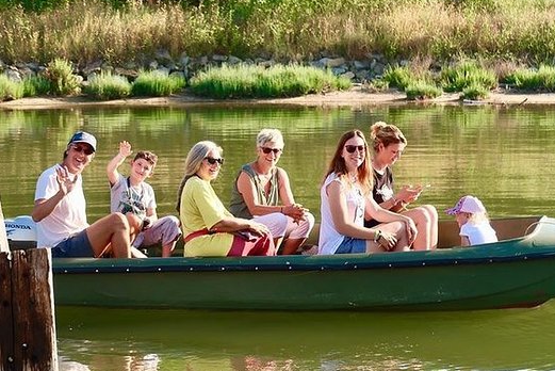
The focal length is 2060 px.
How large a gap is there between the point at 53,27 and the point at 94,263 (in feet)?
92.9

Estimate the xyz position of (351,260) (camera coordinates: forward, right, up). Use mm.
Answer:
(11898, 424, -433)

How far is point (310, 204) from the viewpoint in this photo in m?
18.6

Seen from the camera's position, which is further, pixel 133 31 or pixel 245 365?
pixel 133 31

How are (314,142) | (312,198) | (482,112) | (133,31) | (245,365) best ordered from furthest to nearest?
(133,31)
(482,112)
(314,142)
(312,198)
(245,365)

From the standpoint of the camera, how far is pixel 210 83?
121 ft

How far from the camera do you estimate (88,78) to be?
3799 cm

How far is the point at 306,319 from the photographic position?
12.5 meters

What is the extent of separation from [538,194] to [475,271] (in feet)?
24.6

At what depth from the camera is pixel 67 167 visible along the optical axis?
12158mm

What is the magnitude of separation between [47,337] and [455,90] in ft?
91.8

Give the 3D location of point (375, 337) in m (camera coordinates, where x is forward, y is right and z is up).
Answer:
(11.99, 0.57, -0.88)

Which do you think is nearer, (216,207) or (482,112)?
(216,207)

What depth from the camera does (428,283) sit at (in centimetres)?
1207

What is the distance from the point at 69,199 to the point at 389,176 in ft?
7.21

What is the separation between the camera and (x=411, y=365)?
1112 centimetres

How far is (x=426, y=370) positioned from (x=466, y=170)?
37.2 feet

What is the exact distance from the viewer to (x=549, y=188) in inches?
788

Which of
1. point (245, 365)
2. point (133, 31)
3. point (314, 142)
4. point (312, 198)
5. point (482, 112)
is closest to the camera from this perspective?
point (245, 365)

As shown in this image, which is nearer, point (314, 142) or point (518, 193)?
point (518, 193)

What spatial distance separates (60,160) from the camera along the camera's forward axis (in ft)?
79.0

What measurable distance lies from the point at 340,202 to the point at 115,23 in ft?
92.6

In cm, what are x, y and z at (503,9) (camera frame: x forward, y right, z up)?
(4139, 454, 354)
